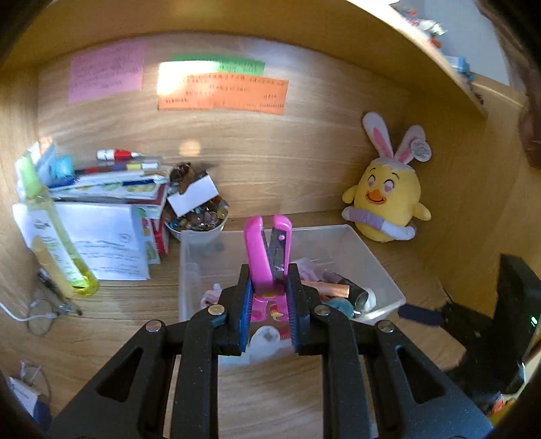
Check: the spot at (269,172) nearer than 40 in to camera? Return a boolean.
True
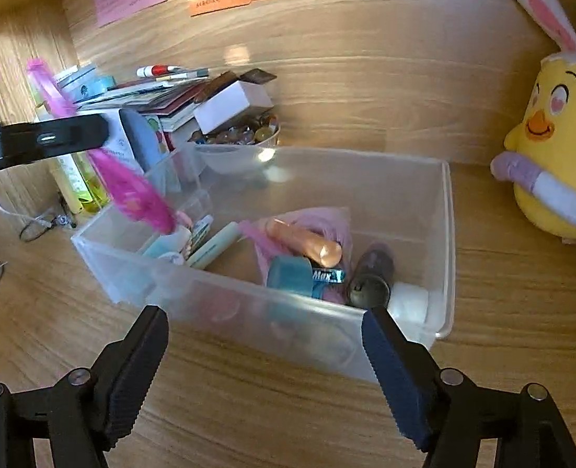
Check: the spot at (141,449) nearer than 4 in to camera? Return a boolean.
False
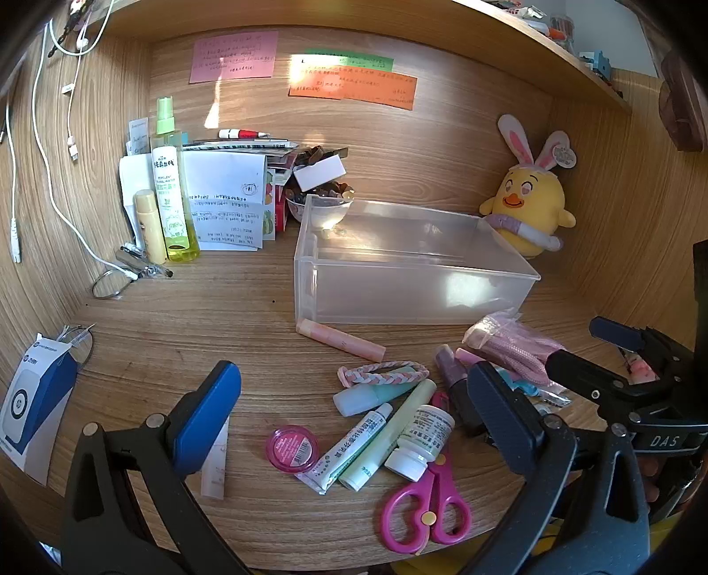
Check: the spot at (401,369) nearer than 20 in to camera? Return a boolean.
True
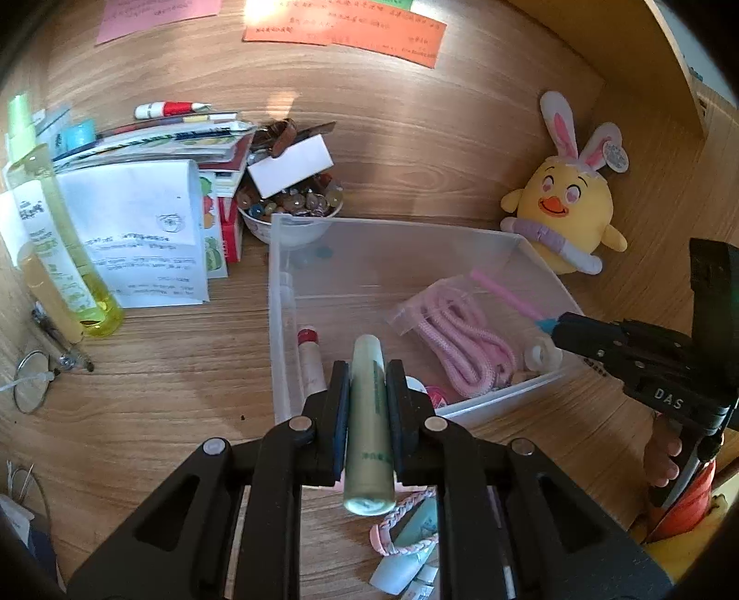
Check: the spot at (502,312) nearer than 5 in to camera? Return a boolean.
False
